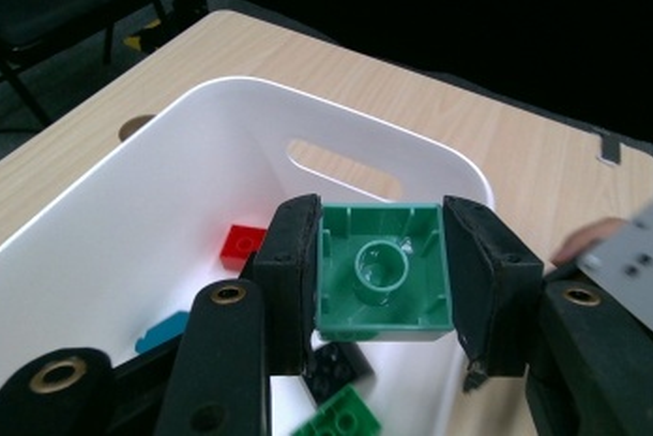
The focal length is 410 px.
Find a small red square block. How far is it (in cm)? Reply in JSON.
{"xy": [242, 239], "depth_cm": 31.4}
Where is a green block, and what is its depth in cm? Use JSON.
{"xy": [342, 418], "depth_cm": 24.9}
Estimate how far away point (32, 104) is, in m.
0.937
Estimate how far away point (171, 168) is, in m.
0.240
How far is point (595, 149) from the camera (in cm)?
46.2
